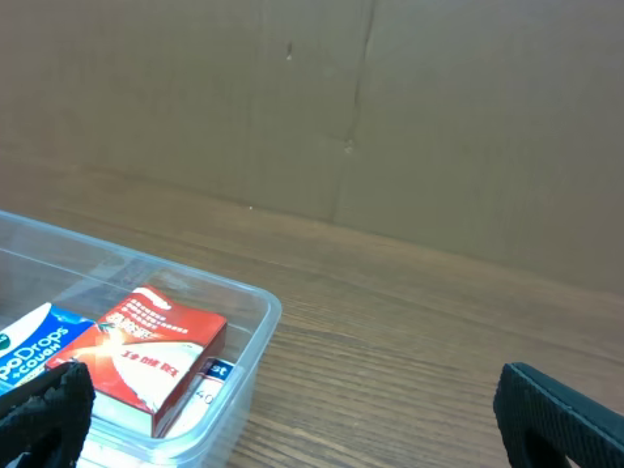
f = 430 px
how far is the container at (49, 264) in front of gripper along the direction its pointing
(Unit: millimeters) 223mm.
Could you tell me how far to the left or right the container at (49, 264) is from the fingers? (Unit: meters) Left: 0.193m.
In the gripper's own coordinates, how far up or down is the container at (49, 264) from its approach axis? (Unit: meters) Down: 0.094m.
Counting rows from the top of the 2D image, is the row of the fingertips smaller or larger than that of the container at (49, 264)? Larger.
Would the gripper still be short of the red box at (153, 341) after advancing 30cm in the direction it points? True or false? False.
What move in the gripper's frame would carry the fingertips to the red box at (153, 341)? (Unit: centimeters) Left: 8.3cm, down: 9.8cm, forward: 13.5cm.
